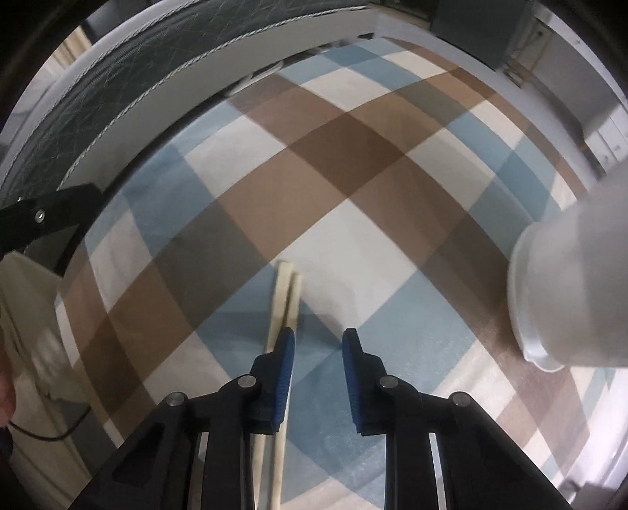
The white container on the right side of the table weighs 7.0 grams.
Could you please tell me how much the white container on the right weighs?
7.0 grams
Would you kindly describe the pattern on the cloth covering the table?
It has a checked pattern of brown, blue and white.
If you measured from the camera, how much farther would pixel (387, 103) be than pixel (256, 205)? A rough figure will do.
1 inch
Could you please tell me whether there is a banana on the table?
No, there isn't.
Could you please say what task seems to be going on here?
The gripper seems to be reaching for the pale, thin sticks on the table.
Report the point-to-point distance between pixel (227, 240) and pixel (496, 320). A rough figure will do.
7 inches
